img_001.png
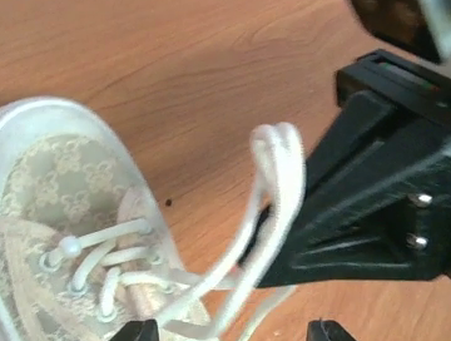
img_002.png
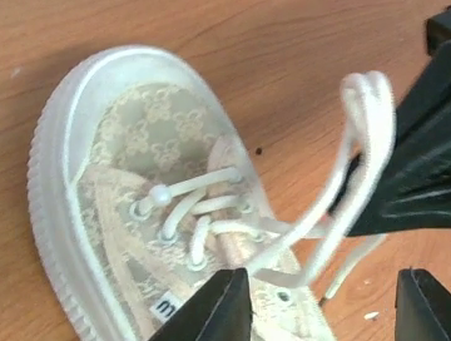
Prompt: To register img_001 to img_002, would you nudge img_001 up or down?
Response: Up

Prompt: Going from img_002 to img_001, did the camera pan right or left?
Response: Right

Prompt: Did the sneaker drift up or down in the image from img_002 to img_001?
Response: Down

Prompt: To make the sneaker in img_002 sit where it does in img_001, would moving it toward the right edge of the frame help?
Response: No

